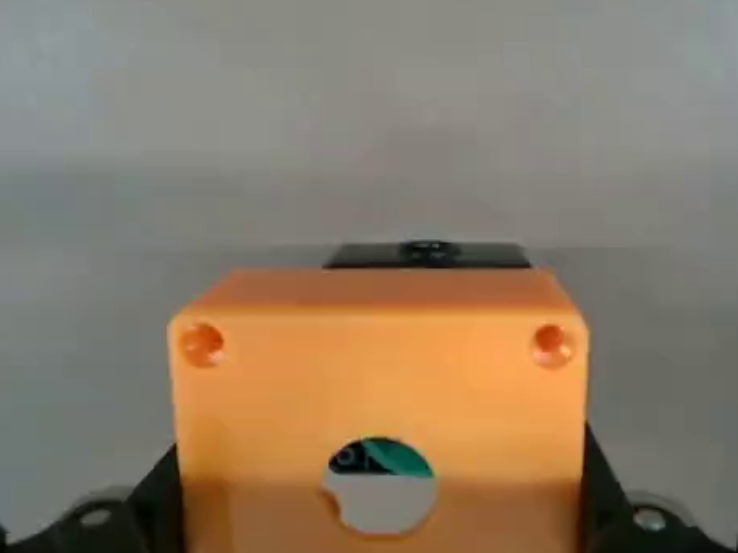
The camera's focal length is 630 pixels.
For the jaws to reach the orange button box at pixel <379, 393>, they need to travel 0.0 centimetres to the left, 2.6 centimetres up and 3.8 centimetres back.
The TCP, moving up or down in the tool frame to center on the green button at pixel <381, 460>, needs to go 0.4 centimetres down.
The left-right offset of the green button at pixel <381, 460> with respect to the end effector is 0.3 centimetres to the left.
